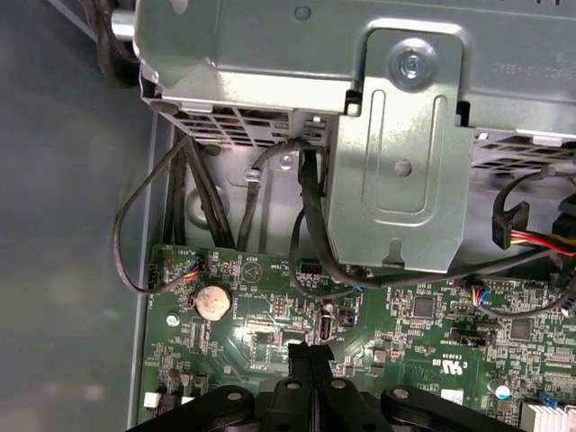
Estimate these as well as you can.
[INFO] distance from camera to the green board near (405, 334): 209 millimetres
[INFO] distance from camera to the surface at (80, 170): 138 millimetres
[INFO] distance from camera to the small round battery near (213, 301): 204 millimetres
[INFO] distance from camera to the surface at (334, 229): 126 millimetres
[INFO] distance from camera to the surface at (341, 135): 126 millimetres
